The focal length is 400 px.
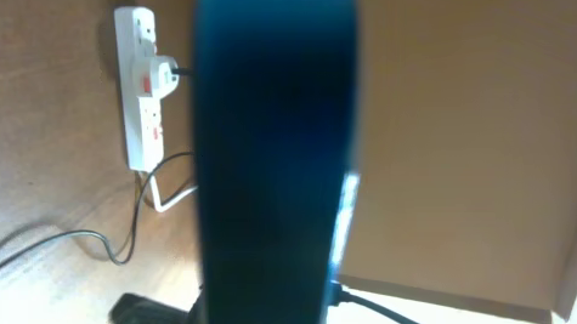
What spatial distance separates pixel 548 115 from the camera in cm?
75.1

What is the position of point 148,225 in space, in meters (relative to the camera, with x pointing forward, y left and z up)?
(0.581, 0.210, -0.095)

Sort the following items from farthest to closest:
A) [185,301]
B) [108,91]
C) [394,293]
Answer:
[394,293]
[185,301]
[108,91]

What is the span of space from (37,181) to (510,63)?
2.513 ft

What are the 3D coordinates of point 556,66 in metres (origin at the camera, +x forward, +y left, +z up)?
(0.720, -0.474, 0.170)

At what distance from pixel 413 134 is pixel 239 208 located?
0.799 metres

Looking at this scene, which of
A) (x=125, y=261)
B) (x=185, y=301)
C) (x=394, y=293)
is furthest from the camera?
(x=394, y=293)

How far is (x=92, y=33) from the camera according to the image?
0.410 m

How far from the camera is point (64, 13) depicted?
36.5 cm

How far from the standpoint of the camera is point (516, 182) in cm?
80.5

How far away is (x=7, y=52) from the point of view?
304mm

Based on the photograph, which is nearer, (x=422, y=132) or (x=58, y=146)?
(x=58, y=146)

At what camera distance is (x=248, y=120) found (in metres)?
0.049

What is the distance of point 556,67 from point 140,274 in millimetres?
783

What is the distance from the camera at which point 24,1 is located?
0.316 meters

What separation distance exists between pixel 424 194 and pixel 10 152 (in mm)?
748

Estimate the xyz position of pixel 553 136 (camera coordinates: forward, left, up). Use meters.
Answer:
(0.762, -0.491, 0.048)

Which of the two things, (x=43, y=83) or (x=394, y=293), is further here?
(x=394, y=293)

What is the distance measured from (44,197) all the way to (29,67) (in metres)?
0.121

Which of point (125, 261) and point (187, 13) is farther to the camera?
point (187, 13)

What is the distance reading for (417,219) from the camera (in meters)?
0.873

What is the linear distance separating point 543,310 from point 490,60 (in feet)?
1.845

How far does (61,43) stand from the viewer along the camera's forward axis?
0.363 meters
